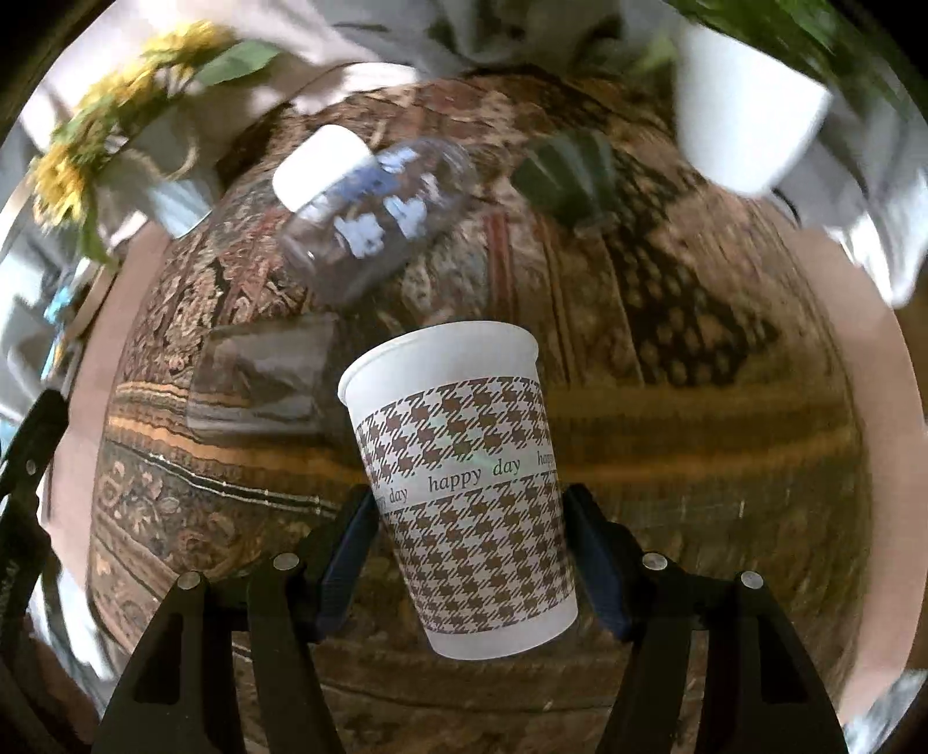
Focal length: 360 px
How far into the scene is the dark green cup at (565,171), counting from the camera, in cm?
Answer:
17.3 centimetres
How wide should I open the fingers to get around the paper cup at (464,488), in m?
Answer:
0.052 metres
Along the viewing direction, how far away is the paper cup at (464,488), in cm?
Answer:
8.6 centimetres
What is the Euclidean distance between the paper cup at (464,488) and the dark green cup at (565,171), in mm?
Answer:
186 millimetres
